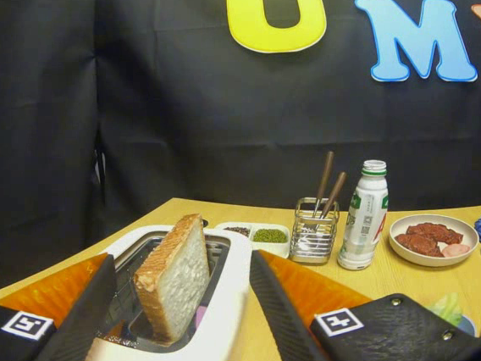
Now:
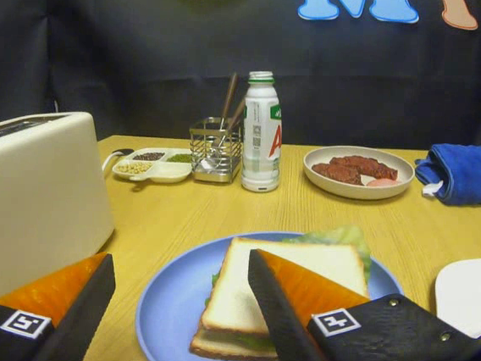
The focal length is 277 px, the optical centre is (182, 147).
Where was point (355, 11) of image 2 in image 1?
[423, 71]
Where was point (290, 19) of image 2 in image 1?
[363, 80]
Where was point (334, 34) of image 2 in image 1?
[404, 96]
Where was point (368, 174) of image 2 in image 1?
[442, 241]
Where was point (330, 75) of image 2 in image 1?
[400, 139]
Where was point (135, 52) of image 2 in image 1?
[203, 109]
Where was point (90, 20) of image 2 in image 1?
[148, 68]
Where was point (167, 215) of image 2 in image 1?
hidden
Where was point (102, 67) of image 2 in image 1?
[162, 122]
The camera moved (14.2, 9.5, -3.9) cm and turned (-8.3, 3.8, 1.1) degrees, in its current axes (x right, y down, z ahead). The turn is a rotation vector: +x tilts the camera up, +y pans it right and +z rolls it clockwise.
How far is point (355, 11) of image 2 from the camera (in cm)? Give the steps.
Match in image 1: (423, 71)
Lens distortion: too large to triangulate
Estimated depth ≈ 53.2 cm
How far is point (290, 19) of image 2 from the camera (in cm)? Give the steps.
Match in image 1: (363, 80)
Lens distortion: too large to triangulate
Estimated depth ≈ 61.2 cm
